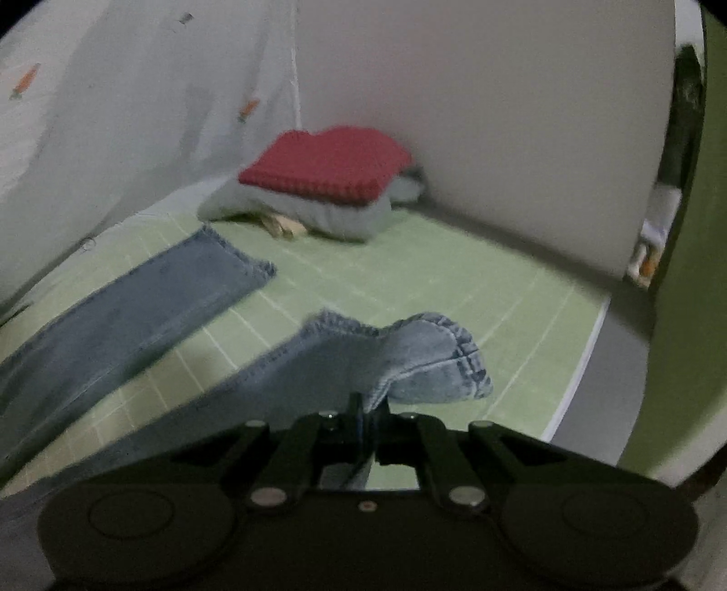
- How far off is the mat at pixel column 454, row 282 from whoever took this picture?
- Around 0.378 meters.
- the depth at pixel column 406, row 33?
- 0.410 meters or so.
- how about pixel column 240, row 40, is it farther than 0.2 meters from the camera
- Yes.
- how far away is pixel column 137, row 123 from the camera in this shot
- It's 0.423 meters away.
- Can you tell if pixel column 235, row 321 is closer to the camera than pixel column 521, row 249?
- Yes.
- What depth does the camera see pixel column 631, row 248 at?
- 0.354 meters, roughly.
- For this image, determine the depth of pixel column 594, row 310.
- 0.339 meters, roughly.
